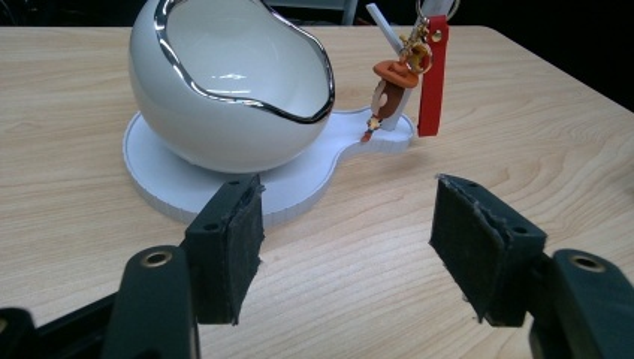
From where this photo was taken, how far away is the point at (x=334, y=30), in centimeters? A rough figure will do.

49 cm

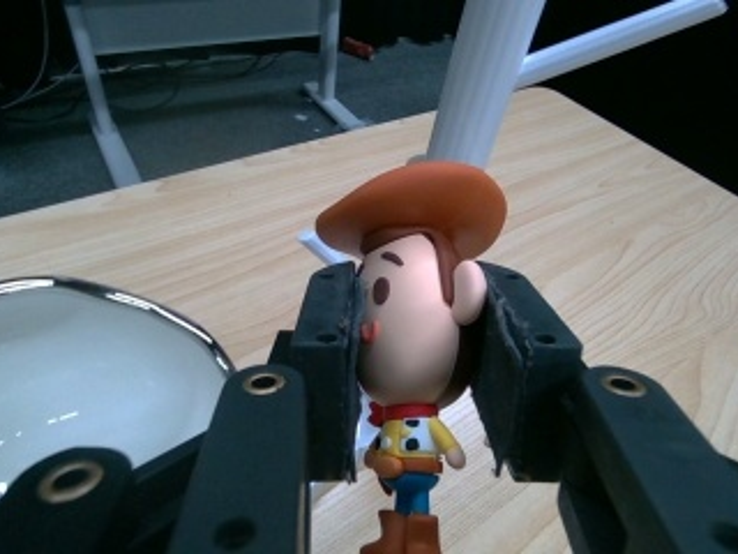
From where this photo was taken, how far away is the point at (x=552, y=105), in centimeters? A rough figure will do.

57 cm

